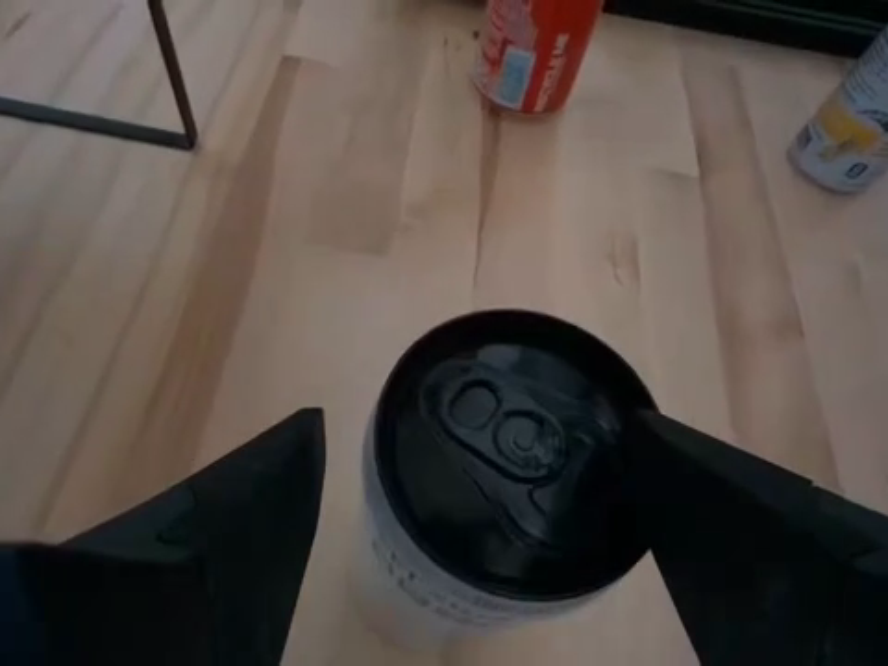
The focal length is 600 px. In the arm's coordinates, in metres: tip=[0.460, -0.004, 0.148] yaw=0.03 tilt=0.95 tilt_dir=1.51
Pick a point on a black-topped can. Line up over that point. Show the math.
Black-topped can: pixel (513, 461)
Going straight down, the gripper lands at: (488, 443)
Gap right in the image: about 0.005 m
Gap up in the image: about -0.003 m
Image right, in the arm's axes = (cos(yaw), sin(yaw)) = (cos(0.03), sin(0.03)) = (1.000, 0.030)
Image up, in the arm's axes = (-sin(yaw), cos(yaw)) = (-0.030, 1.000)
Move = gap right * image right + gap up * image up = 0.005 * (1.000, 0.030) + (-0.003) * (-0.030, 1.000) = (0.005, -0.003) m
Target = tip + move = (0.460, -0.004) + (0.005, -0.003) = (0.465, -0.007) m
Length of the move = sqrt(0.005^2 + (-0.003)^2) = 0.006 m
Lined up to begin with (within 0.02 m)? 0.006 < 0.02, so yes
